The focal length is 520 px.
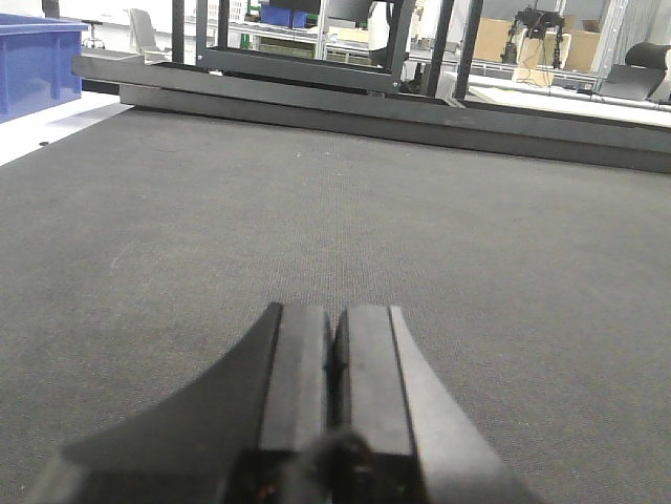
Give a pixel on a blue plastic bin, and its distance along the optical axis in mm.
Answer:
[37,63], 969 mm

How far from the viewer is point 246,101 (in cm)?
100.4

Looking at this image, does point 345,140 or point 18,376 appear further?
point 345,140

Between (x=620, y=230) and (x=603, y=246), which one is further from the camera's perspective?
(x=620, y=230)

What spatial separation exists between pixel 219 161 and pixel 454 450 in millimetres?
705

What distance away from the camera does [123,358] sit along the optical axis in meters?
0.32

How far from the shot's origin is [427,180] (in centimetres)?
78.7

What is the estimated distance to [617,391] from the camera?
1.157 ft

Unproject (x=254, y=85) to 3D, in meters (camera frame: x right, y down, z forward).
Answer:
(-0.133, -0.274, 0.998)

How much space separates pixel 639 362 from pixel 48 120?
1.01 metres

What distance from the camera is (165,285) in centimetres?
41.0

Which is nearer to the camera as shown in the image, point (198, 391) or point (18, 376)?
point (198, 391)

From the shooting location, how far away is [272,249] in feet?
1.63

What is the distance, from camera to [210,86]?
989 millimetres

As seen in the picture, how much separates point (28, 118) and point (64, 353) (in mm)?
829

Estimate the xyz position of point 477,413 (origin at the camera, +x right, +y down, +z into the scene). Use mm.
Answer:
(93, 111, 315)

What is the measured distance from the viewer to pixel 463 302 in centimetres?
44.1

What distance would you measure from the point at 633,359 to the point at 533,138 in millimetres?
717
